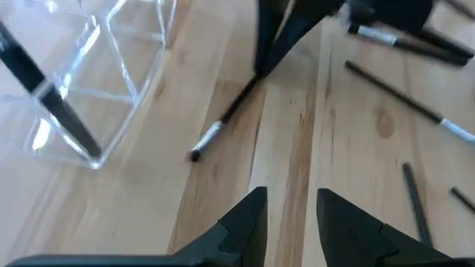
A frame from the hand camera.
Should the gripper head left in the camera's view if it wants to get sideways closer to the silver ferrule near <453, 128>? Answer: No.
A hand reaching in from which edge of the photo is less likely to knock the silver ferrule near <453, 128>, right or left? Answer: Left.
